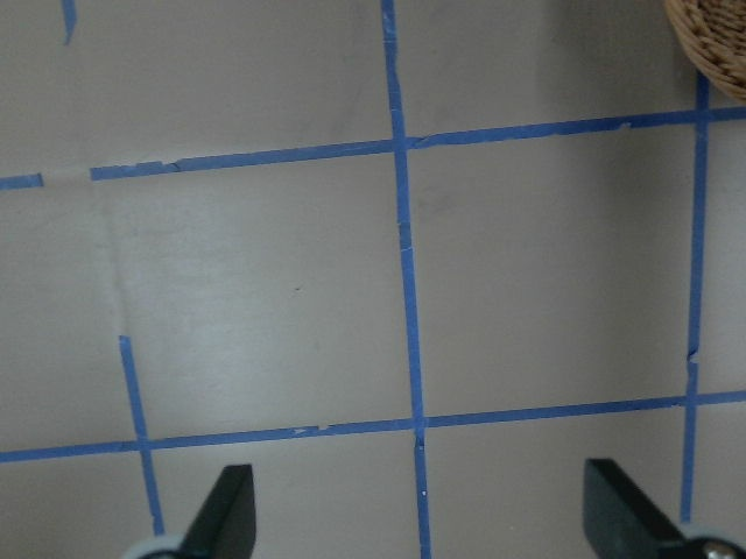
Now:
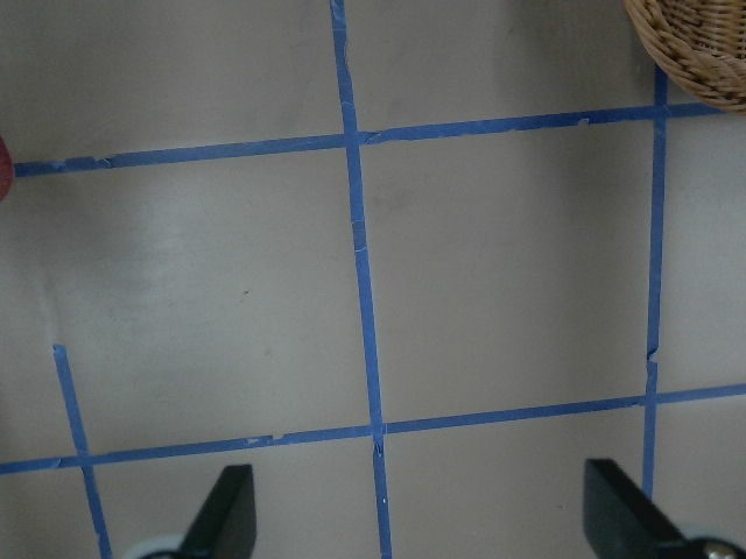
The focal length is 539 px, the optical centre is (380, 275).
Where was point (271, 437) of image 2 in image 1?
[317, 427]
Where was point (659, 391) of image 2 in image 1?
[699, 392]
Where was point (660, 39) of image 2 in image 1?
[701, 44]
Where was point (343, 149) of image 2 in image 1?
[391, 154]
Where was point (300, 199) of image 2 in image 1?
[349, 201]
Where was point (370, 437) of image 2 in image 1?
[411, 430]
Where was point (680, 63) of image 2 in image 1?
[721, 67]
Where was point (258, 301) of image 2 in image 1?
[308, 297]
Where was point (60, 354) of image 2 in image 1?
[125, 345]
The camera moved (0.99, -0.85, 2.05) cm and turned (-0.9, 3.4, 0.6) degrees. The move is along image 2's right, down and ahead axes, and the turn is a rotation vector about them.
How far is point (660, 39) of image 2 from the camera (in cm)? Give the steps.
Same point in image 1: (701, 44)
Lens distortion: small
With the camera's turn undone = (701, 44) rotated by (0.9, -3.4, -0.6) degrees = (659, 39)
Shift in x = 659 − 660 = -1 px, too small to triangulate
Depth by eye ≈ 34.5 cm
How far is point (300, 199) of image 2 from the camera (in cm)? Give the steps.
Same point in image 1: (349, 201)
Lens distortion: small
With the camera's turn undone = (349, 201) rotated by (0.9, -3.4, -0.6) degrees = (316, 192)
Shift in x = 316 − 300 = 16 px
Pixels from centre = 316 − 380 = -64 px
Depth = (focal length × move right − pixels from centre × move ahead) / shift = (539 × 0.99 − (-64) × 2.05) / 16 = (533.61 − (-131.2)) / 16 = 664.81 / 16 = 41.6 cm
